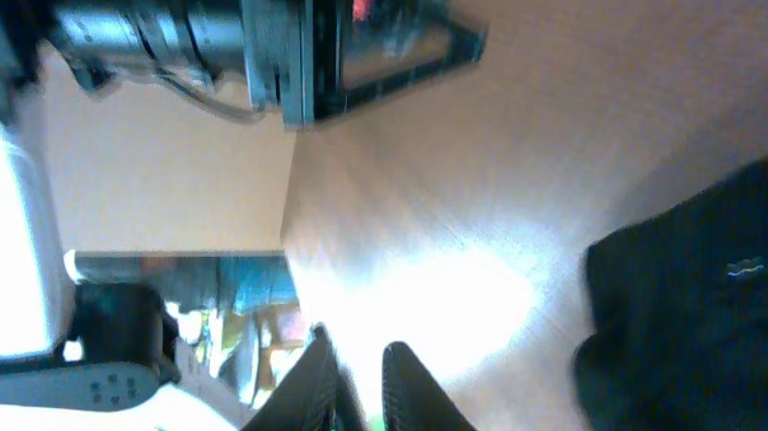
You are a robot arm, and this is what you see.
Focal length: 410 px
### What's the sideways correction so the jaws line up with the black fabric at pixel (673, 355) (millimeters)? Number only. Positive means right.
+151

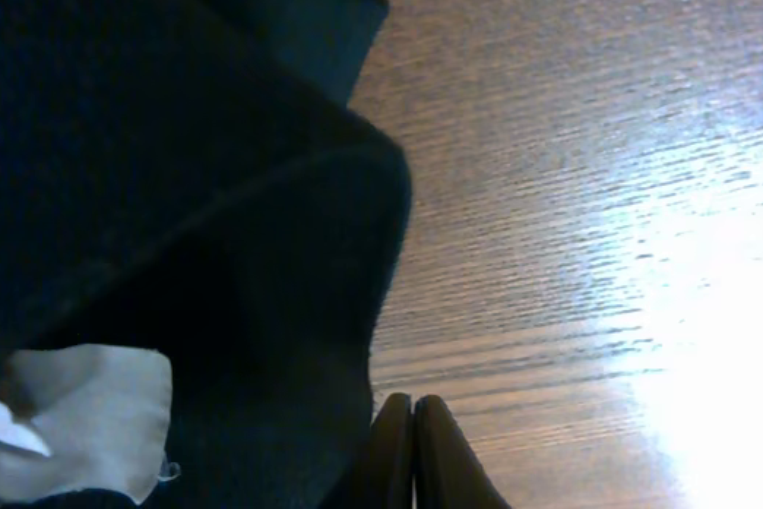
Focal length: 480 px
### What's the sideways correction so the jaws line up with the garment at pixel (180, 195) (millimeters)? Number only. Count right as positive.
-37

